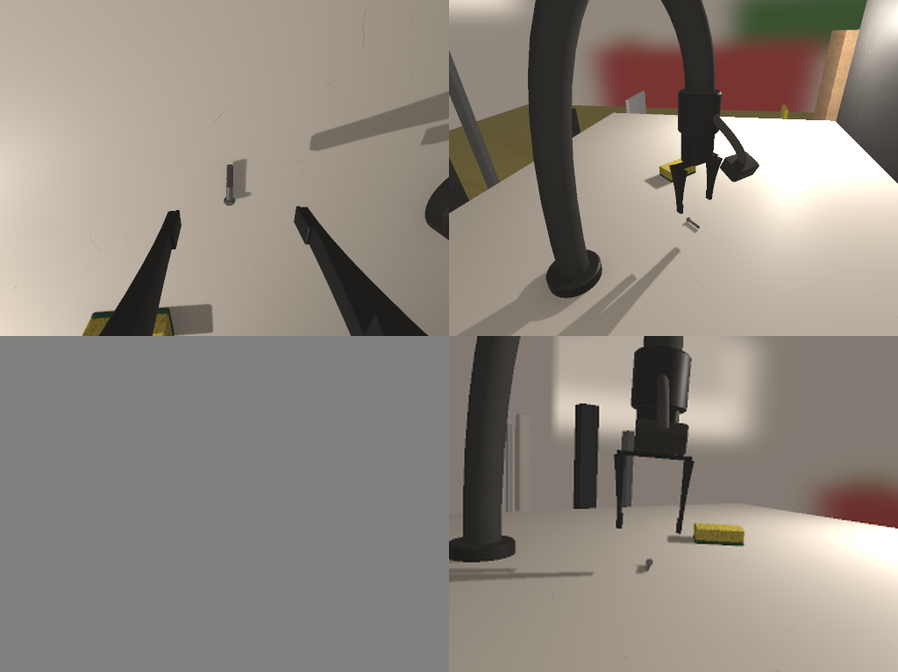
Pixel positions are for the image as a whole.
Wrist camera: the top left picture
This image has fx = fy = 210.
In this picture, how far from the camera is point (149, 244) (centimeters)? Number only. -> 21.1
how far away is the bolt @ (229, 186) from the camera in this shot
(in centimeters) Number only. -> 17.9
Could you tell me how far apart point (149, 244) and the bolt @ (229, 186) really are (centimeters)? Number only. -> 10.7
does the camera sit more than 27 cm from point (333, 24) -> no
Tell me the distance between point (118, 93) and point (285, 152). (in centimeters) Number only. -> 13.8
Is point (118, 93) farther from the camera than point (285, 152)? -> no
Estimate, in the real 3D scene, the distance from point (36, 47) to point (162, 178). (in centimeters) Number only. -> 12.1
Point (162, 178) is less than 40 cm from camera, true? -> yes
